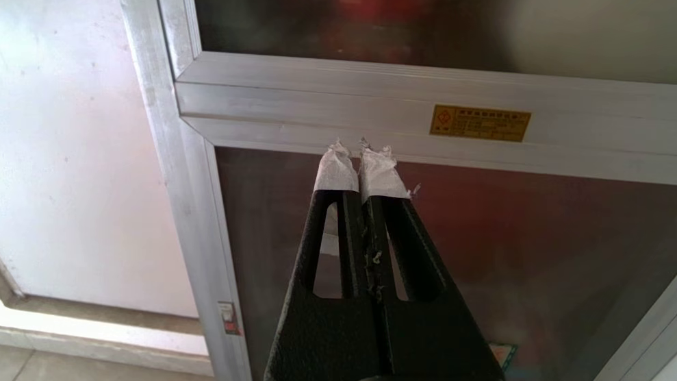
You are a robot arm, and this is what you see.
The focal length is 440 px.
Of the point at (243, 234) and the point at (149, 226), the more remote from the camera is the point at (149, 226).
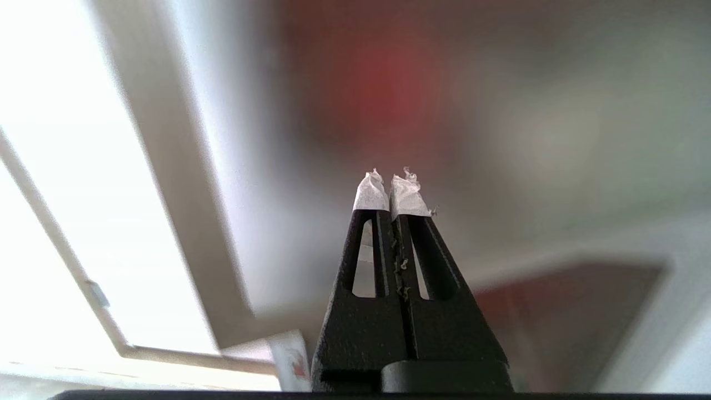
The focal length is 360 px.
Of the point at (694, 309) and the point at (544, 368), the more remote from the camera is the point at (544, 368).
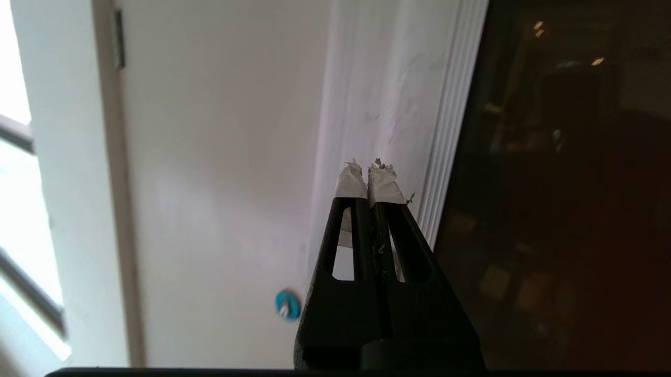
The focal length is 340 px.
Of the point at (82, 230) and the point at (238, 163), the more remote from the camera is the point at (82, 230).
